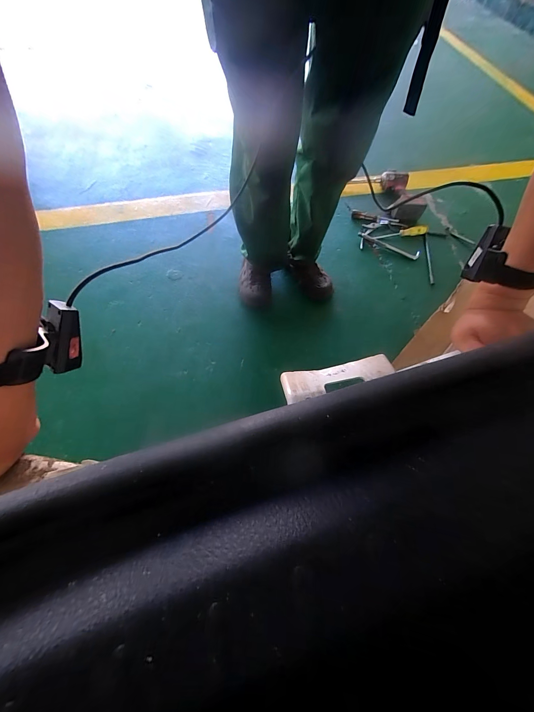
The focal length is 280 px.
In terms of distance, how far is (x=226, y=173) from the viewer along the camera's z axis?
4.079 feet

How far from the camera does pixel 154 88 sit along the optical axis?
1.531 metres

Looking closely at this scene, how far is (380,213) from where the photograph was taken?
1.139 metres

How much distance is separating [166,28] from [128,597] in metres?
2.318

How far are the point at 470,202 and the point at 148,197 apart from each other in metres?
1.333

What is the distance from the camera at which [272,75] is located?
47.2 centimetres

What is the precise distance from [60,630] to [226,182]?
1.431m

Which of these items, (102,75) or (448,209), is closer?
(448,209)

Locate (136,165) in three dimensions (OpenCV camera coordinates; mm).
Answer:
(-589, -855, 1256)

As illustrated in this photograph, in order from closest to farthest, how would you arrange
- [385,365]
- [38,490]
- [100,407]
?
[38,490] < [385,365] < [100,407]

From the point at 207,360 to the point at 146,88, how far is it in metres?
1.663

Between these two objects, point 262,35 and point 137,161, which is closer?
point 262,35

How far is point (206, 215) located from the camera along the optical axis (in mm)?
1132

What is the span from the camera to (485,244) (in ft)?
1.170

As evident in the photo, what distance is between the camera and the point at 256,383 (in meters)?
0.835

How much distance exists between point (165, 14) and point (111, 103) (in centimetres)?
55.8

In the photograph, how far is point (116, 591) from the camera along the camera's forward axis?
0.083 m

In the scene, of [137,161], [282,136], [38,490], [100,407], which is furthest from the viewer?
[137,161]

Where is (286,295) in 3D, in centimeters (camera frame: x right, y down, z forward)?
(6.8, -21.0, 96.5)

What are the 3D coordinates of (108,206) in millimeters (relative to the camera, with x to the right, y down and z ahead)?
(-643, -607, 1135)

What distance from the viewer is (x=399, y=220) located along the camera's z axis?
44.70 inches

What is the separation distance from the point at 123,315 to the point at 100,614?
0.942 metres
